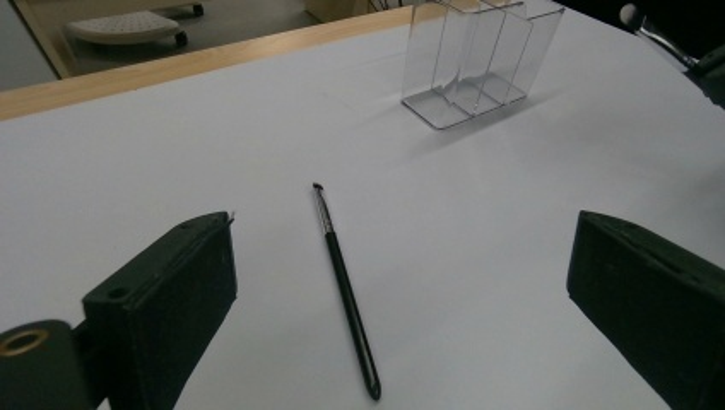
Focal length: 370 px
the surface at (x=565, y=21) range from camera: 0.520 metres
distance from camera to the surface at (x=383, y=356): 0.194 metres
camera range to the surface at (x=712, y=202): 0.285 metres
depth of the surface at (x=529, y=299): 0.221 metres
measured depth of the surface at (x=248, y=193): 0.268 metres
